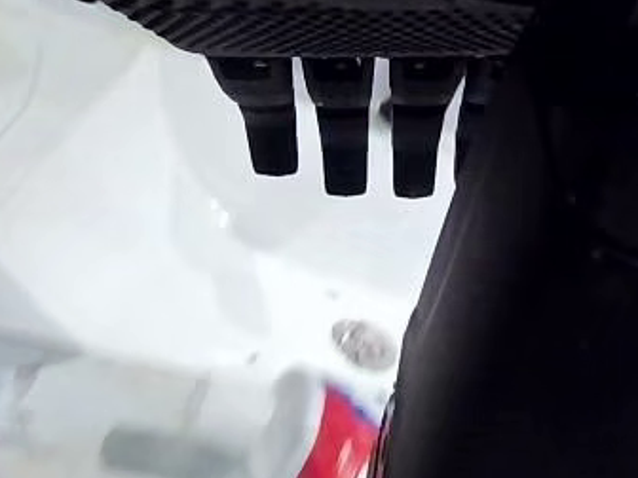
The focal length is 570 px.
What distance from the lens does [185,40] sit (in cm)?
8.3

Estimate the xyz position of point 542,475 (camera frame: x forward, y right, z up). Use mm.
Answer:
(55, 22, -24)

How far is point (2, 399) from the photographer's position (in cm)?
16.6

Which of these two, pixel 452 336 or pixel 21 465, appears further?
pixel 21 465

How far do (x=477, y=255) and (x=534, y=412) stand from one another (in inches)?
0.62

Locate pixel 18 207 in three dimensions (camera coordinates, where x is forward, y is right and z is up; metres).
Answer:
(0.234, -0.108, 0.012)

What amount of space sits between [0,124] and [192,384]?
16.1 cm

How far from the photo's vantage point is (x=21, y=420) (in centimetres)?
16.2

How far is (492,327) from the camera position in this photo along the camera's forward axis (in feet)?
0.161

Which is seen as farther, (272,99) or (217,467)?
(217,467)

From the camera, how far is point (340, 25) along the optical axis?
7.2 cm

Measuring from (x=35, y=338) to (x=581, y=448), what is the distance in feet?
0.558

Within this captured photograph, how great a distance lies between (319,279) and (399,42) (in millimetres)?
413

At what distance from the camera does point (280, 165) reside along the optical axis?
15.0cm

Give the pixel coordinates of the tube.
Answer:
[329,463]

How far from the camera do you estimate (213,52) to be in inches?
3.50

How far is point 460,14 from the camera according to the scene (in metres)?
0.063

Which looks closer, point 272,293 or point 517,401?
point 517,401
